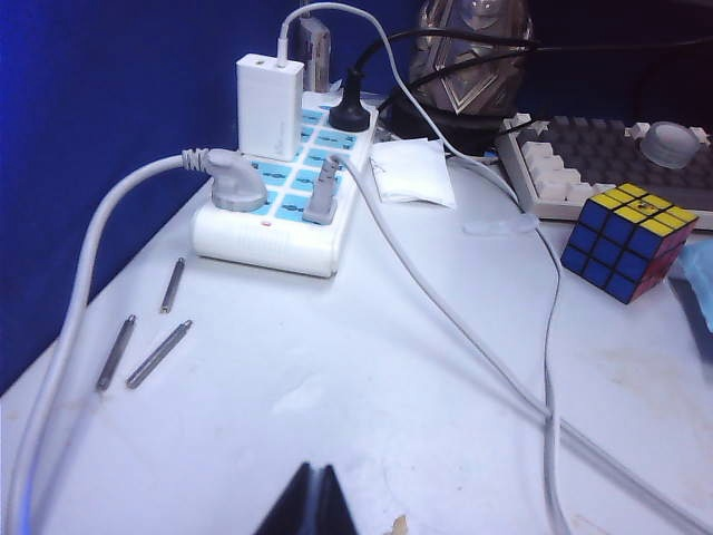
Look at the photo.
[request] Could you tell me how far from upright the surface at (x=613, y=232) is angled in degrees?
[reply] 4
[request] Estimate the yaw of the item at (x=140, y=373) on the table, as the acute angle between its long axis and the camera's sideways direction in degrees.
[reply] 70
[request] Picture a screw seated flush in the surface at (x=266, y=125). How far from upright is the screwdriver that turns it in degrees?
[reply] 88
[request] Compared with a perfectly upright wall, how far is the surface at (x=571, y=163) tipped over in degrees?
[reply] 83
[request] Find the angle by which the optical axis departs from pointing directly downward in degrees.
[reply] 53
